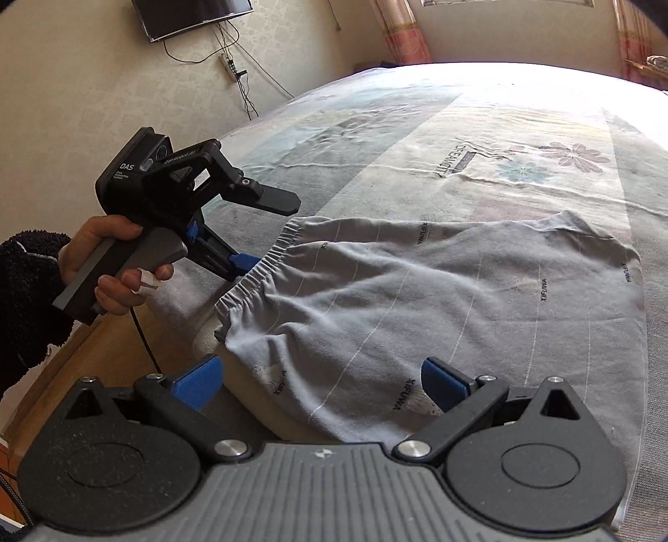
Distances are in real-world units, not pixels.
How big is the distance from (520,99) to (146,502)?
774 millimetres

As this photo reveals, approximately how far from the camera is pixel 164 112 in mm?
1332

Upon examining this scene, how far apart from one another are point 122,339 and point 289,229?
1338 millimetres

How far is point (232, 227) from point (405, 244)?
267 millimetres

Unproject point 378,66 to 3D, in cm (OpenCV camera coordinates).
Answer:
(45.8, -185.4, 210.5)

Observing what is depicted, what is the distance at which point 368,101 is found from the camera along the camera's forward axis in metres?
0.739

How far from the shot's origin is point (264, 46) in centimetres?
159.5

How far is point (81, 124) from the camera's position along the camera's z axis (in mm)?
1016

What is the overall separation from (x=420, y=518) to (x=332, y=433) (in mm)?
132

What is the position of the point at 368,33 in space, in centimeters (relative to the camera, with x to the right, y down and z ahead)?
(38.3, -215.6, 197.6)

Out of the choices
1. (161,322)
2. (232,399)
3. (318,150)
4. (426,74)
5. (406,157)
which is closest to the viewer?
(232,399)

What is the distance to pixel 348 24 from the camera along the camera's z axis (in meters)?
1.923

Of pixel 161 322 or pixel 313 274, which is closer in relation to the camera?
pixel 313 274

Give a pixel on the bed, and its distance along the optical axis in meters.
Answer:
(459, 137), 0.411 meters

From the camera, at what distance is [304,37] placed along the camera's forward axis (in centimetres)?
177.5

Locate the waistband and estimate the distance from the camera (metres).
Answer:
[254, 271], 0.264 metres

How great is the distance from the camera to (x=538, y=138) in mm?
351

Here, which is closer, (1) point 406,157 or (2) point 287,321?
(2) point 287,321

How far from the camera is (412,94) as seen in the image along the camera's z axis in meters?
0.691
